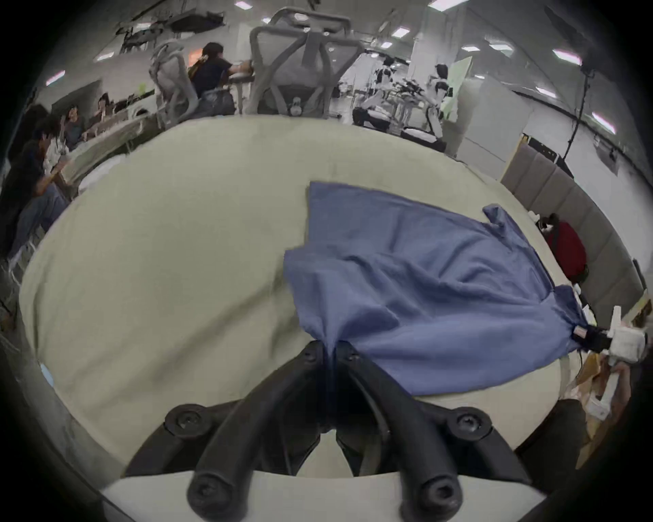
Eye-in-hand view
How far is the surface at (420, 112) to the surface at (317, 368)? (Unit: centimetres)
373.4
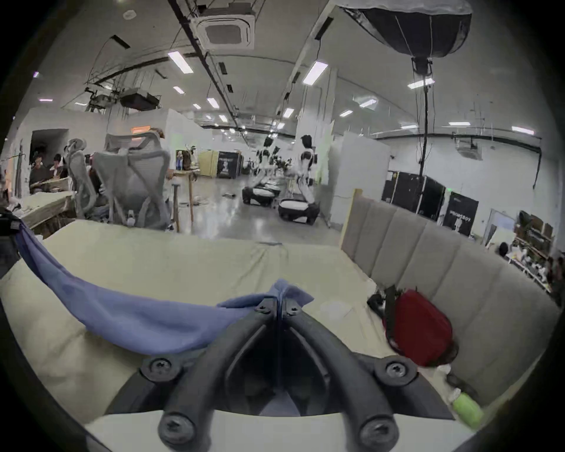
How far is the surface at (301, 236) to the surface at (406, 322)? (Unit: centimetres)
202.6
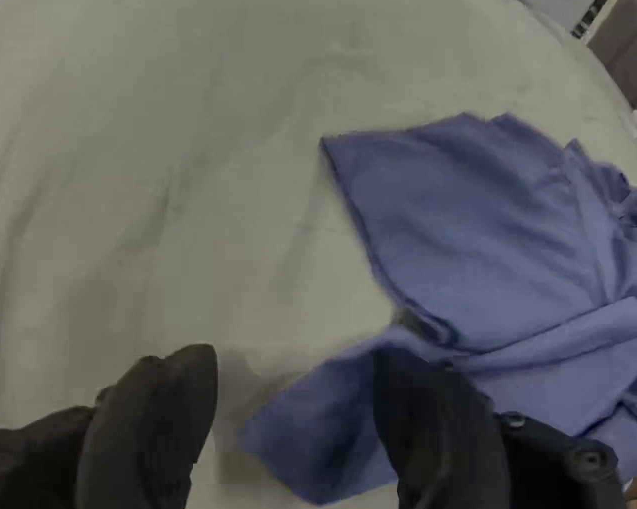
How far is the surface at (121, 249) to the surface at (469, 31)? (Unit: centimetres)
43.9
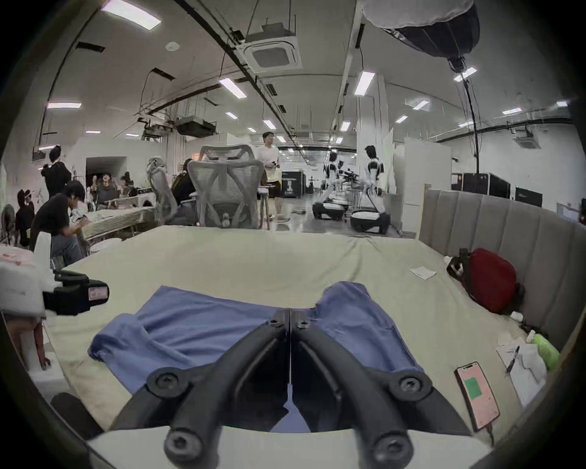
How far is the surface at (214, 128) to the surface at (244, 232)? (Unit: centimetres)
721.2
